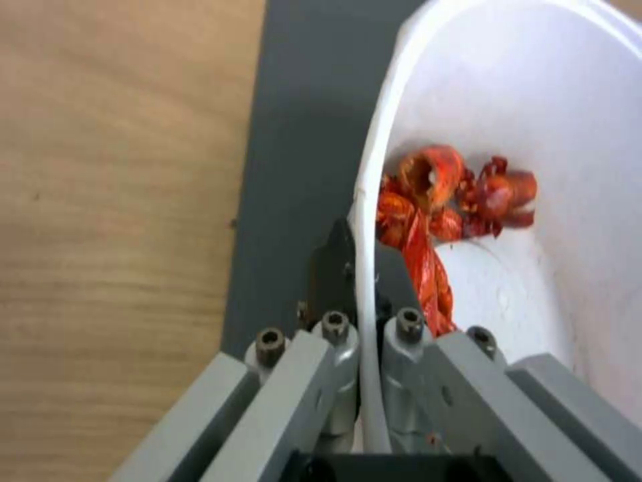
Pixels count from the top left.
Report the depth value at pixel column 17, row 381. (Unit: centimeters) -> About 13.7 cm
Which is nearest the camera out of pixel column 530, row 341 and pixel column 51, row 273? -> Pixel column 51, row 273
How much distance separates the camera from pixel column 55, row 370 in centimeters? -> About 14.2 cm
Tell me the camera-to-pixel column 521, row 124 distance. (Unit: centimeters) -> About 20.3 cm
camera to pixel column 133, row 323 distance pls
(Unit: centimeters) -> About 15.7 cm
